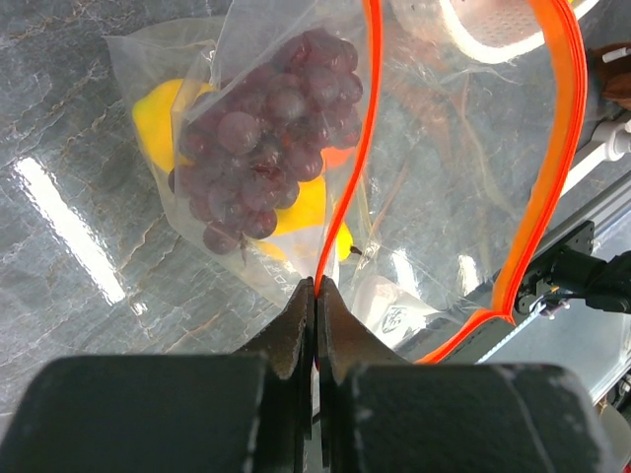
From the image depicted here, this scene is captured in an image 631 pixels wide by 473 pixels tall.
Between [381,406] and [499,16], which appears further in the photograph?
[499,16]

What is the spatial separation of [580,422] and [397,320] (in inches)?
18.13

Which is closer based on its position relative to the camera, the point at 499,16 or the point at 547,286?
the point at 499,16

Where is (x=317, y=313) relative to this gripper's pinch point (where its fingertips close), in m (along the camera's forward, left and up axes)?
(-0.038, -0.001, -0.003)

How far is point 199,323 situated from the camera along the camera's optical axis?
13.59 inches

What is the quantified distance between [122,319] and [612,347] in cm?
101.9

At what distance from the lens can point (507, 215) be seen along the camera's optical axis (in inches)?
21.04

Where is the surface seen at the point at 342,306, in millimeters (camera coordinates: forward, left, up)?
(115, -6, -20)

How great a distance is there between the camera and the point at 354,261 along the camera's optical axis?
41.4 centimetres

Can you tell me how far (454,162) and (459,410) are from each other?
0.449 metres

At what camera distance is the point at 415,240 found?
453 millimetres

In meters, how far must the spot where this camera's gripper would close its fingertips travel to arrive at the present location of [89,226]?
0.212

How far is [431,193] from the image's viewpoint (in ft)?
1.449

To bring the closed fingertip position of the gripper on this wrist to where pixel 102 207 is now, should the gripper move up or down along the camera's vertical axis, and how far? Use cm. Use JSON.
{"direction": "up", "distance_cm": 4.1}

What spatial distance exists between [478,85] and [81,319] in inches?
17.72

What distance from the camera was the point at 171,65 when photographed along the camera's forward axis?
0.886 feet

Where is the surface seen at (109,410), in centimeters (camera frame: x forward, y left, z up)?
(3.1, 1.7, -1.4)

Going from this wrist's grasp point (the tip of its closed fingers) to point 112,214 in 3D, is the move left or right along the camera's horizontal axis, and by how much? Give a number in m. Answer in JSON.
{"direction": "left", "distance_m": 0.152}

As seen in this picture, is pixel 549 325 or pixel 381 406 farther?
pixel 549 325

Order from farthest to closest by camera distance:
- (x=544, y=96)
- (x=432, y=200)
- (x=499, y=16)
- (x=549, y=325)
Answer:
(x=549, y=325) > (x=544, y=96) > (x=432, y=200) > (x=499, y=16)

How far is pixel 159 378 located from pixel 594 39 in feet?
2.166

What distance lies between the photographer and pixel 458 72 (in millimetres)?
406

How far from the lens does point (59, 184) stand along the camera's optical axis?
0.261m

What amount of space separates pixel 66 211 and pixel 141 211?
0.159 ft

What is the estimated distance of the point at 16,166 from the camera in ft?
0.808

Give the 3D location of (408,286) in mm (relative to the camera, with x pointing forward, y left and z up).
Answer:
(474, -107, -59)

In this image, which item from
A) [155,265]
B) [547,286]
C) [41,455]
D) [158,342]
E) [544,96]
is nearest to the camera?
[41,455]
